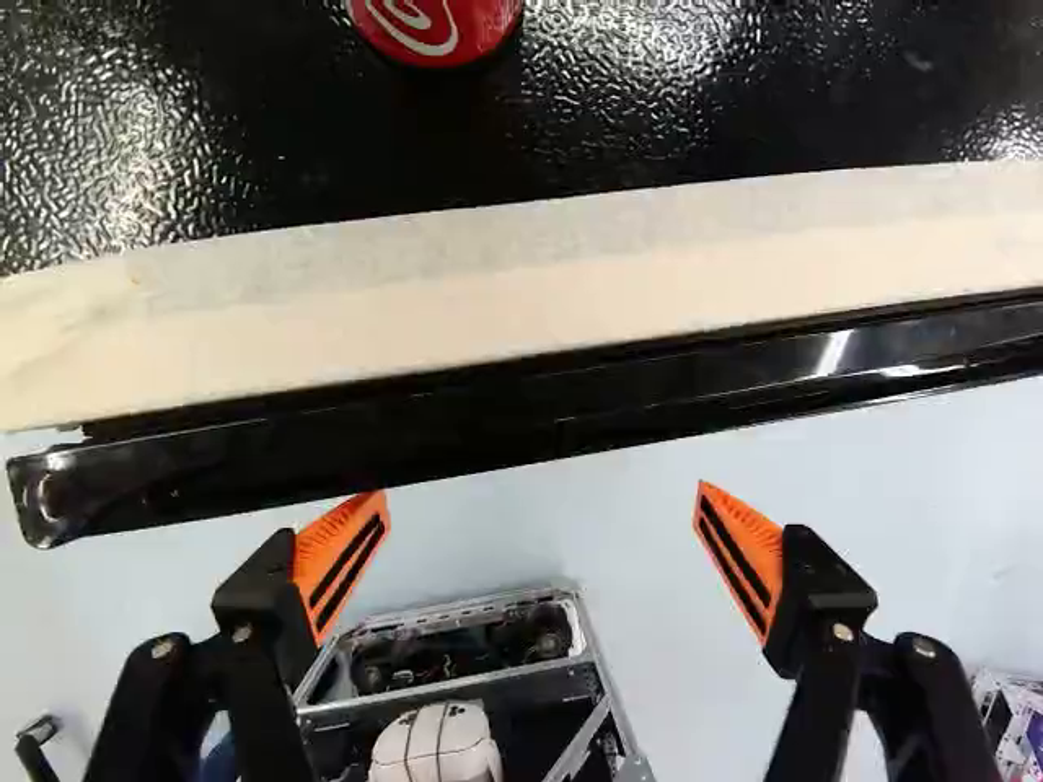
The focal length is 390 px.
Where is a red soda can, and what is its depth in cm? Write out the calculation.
Location: (432, 25)
Endpoints: (360, 34), (510, 34)
Size in the image = 510 − 360 = 150 px
Real size ≈ 4.6 cm
Depth = focal length × real size / size in the image = 390 × 4.6 / 150 = 12.0 cm
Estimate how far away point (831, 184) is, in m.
0.137
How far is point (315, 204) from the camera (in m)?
0.126
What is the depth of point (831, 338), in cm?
14.4
